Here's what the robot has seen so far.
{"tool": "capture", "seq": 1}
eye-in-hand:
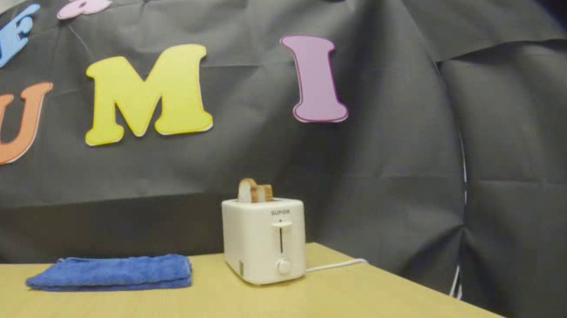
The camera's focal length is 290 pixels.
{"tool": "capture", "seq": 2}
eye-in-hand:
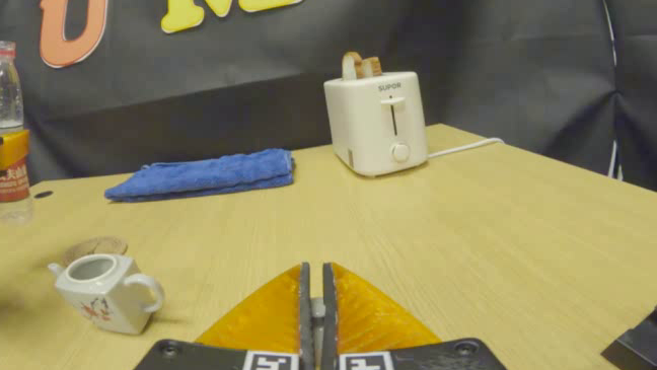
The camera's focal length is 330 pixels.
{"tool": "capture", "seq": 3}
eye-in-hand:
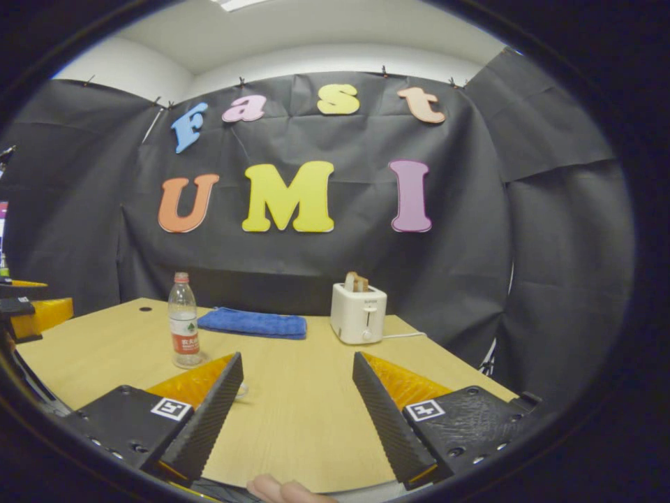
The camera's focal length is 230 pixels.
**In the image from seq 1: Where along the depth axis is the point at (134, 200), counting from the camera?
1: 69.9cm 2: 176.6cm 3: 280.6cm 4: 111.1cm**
1

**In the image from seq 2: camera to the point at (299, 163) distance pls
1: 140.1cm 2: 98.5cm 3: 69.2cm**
3

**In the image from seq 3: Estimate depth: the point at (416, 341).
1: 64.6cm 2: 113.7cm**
1

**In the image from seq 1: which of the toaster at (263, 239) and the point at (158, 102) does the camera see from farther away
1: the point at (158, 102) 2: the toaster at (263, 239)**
1

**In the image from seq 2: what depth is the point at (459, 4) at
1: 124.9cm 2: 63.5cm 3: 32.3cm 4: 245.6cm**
2

